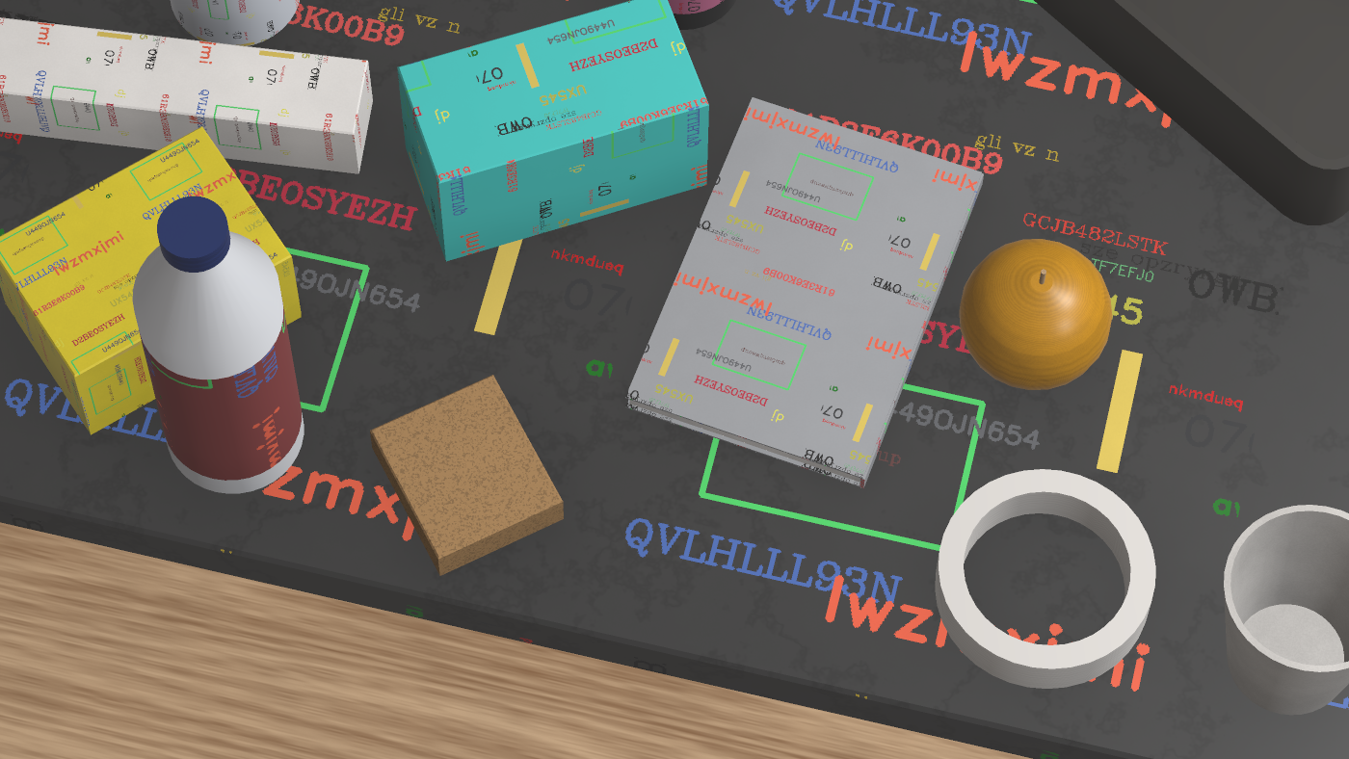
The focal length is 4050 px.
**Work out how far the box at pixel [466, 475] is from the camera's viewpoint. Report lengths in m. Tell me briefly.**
Somewhere near 1.86 metres.

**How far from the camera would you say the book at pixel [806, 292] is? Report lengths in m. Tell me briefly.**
1.92 metres or so.

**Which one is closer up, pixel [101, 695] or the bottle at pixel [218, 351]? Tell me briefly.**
The bottle at pixel [218, 351].

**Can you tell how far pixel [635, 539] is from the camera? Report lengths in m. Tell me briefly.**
It's 1.87 metres away.

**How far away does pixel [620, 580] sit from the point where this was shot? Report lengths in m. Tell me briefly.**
Around 1.86 metres.

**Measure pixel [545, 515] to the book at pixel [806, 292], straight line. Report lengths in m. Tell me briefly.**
About 0.17 metres apart.

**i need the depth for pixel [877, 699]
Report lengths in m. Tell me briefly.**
1.84 metres from the camera.

